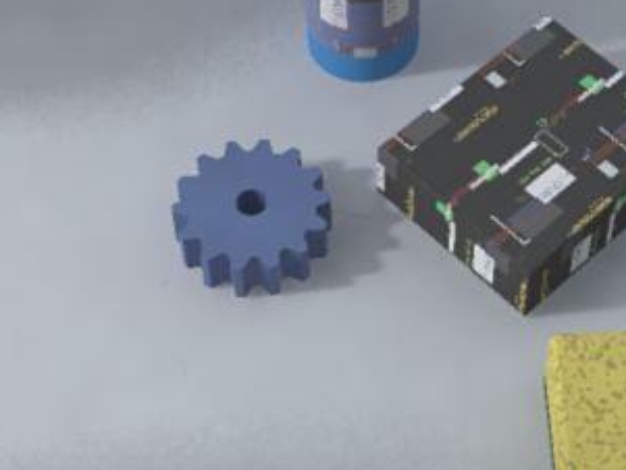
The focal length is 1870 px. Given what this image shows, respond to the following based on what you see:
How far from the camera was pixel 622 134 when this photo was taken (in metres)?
0.644

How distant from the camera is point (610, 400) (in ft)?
1.919

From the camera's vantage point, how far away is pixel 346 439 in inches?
24.18

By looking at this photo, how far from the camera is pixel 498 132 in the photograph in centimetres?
64.6

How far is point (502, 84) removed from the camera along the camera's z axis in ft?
2.157

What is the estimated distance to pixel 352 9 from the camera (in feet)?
2.165

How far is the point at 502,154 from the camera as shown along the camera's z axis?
0.641 metres
